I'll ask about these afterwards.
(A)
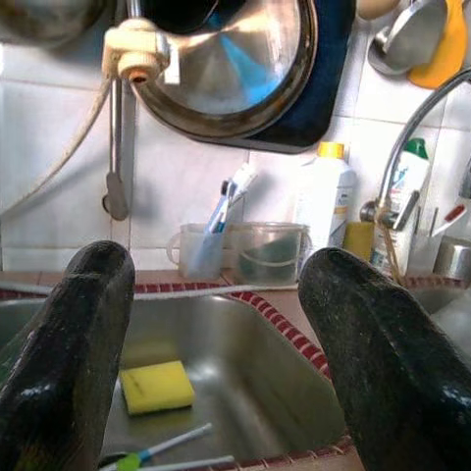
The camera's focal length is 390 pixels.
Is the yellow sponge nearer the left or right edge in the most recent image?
Left
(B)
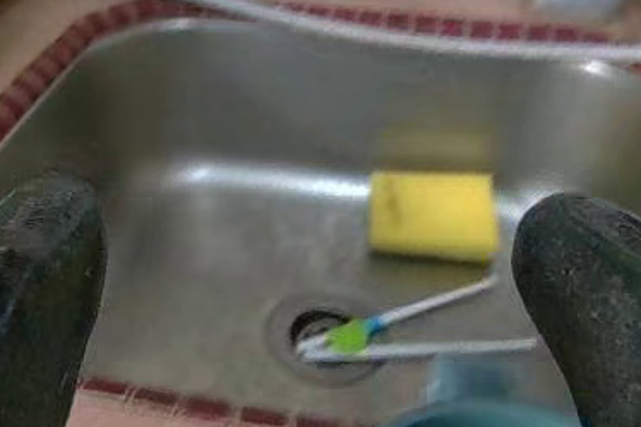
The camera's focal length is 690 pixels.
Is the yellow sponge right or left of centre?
Right
